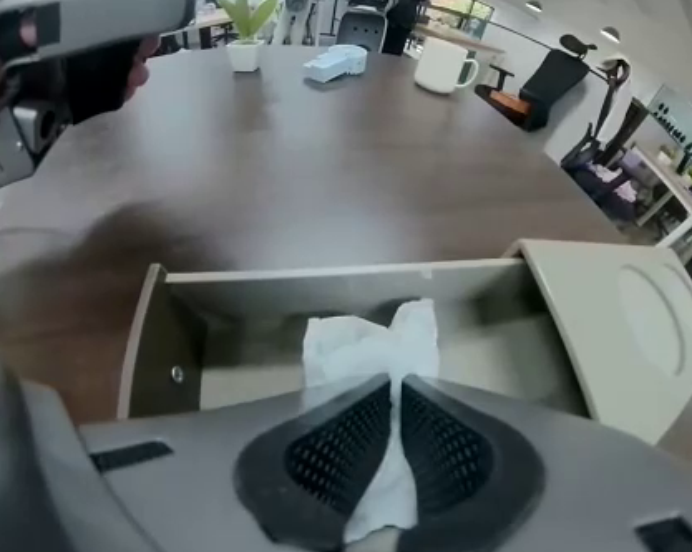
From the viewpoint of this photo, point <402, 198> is 8.5 in away.
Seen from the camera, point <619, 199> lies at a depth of 35.3 in.
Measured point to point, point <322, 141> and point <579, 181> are 66.1 in apart.
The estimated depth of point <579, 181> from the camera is 40.5 in.
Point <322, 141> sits 9.9 in from the camera.
